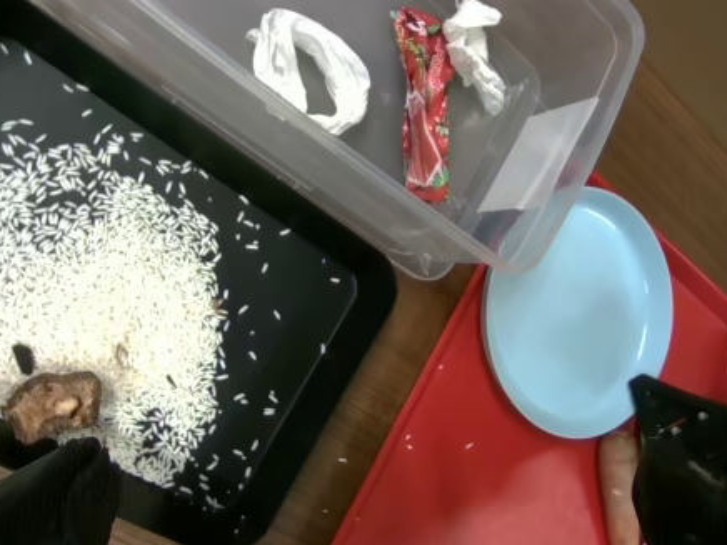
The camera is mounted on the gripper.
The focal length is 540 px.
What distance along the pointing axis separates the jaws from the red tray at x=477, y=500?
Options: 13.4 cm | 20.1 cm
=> 20.1 cm
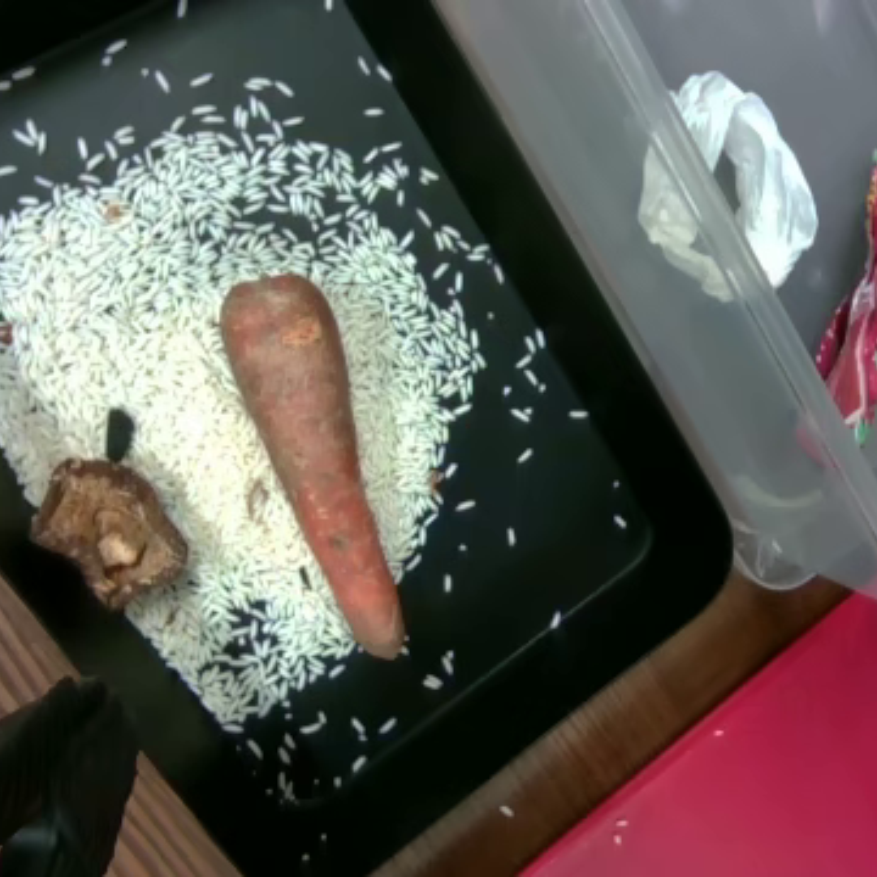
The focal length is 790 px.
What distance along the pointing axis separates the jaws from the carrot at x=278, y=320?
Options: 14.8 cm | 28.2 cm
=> 14.8 cm
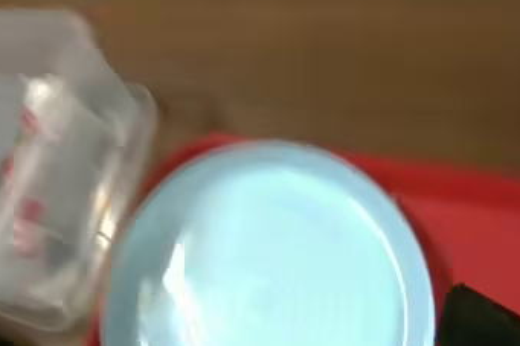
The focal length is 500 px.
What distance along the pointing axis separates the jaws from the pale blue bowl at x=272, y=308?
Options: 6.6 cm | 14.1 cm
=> 14.1 cm
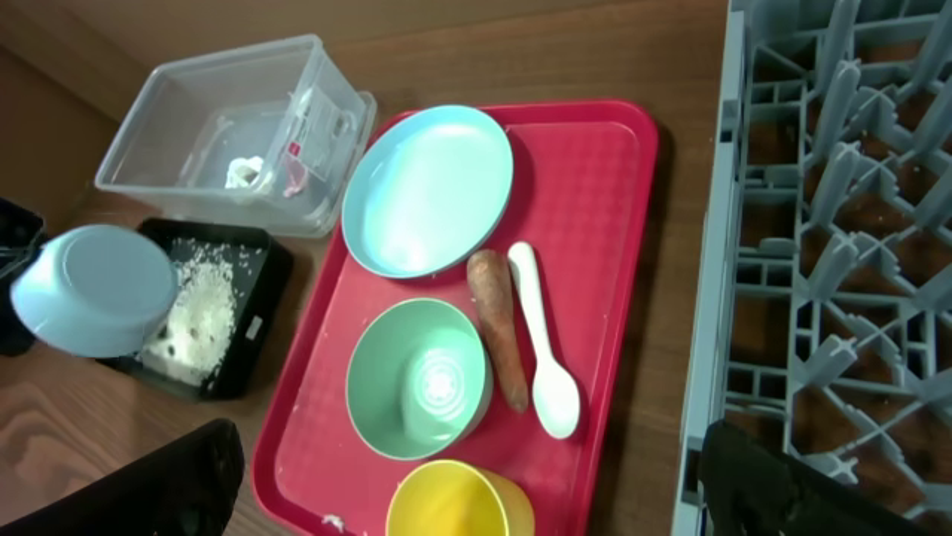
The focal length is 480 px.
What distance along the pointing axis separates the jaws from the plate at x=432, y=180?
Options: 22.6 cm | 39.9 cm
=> 39.9 cm
